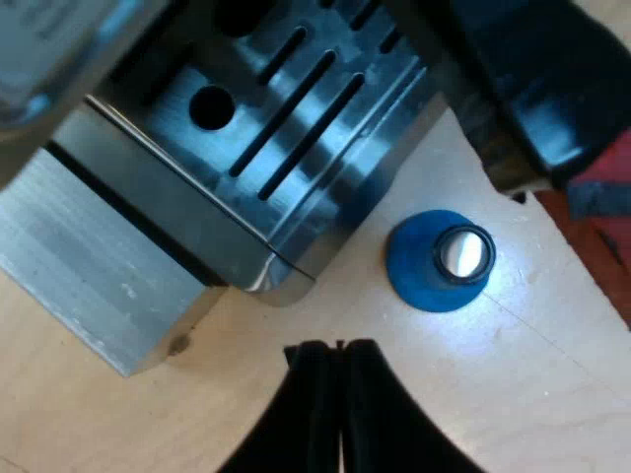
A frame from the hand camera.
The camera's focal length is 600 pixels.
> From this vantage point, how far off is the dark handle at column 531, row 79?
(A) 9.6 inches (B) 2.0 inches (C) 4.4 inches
(C) 4.4 inches
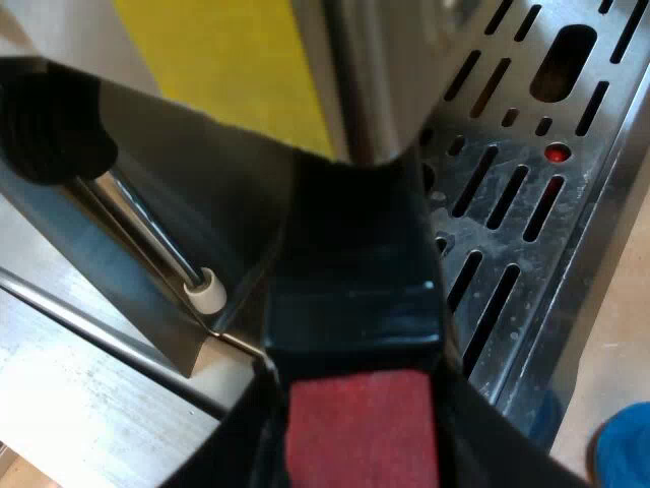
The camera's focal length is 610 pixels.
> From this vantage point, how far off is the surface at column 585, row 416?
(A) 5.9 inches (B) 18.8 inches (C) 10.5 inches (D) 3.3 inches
(C) 10.5 inches
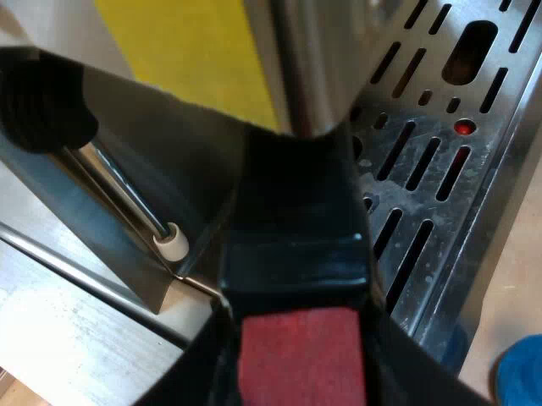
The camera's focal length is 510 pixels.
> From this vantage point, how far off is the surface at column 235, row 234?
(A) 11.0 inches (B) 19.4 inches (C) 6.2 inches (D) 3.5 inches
(D) 3.5 inches
